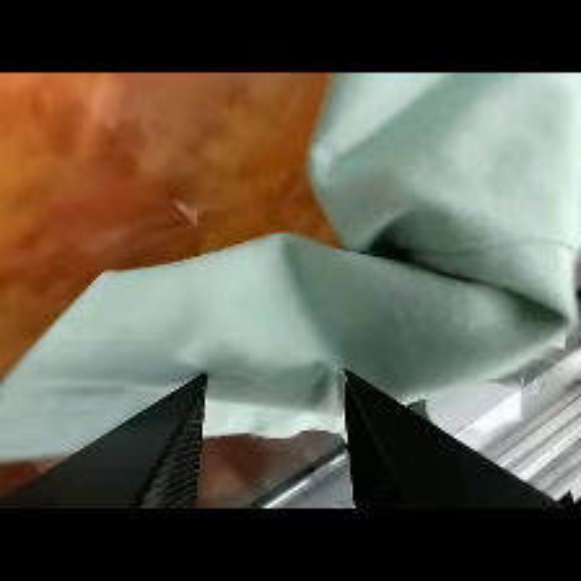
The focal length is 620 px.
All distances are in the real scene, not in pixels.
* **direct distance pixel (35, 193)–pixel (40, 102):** 0.021 m
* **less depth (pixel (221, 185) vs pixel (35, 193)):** Pixel (35, 193)
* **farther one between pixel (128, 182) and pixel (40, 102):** Pixel (128, 182)
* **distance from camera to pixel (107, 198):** 0.155 m
